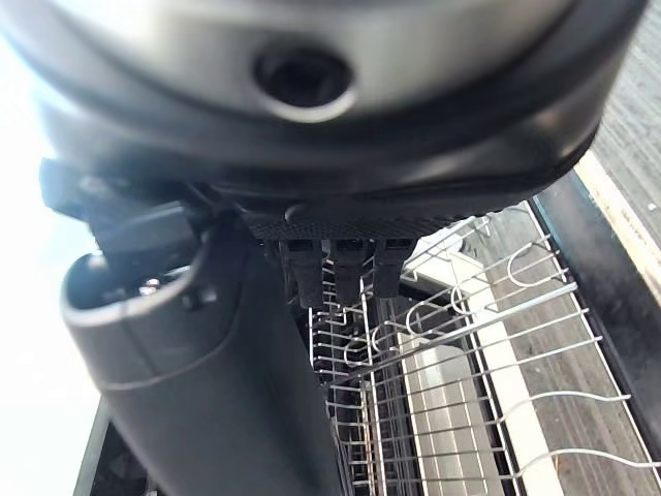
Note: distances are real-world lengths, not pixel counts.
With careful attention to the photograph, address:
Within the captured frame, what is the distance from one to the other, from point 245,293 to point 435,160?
0.042 metres

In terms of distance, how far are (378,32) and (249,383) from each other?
59 millimetres

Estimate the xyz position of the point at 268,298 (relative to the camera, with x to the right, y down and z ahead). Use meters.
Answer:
(-0.013, 0.008, 0.065)

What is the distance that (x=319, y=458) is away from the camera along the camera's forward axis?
3.00 inches

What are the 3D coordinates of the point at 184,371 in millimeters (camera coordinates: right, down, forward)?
(-24, 19, 52)

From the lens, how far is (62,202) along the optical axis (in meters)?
0.050

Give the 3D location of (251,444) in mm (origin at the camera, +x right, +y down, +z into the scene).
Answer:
(-16, 36, 62)

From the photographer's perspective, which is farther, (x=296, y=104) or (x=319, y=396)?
(x=319, y=396)

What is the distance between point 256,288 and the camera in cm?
6.2

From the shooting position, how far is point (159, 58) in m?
0.040

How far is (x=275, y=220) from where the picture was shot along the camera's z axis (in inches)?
2.86

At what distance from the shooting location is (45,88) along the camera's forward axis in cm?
4.3

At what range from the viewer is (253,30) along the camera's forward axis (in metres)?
0.038

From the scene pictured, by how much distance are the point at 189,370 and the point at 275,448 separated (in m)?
0.028

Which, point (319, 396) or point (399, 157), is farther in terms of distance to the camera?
point (319, 396)

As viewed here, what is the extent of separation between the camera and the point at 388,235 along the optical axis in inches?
3.38

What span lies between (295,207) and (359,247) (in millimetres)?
64

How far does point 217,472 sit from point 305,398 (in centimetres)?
2.2

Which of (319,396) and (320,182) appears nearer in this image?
(320,182)

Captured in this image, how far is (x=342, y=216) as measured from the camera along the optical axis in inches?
2.79

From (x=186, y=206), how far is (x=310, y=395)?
5.1 cm
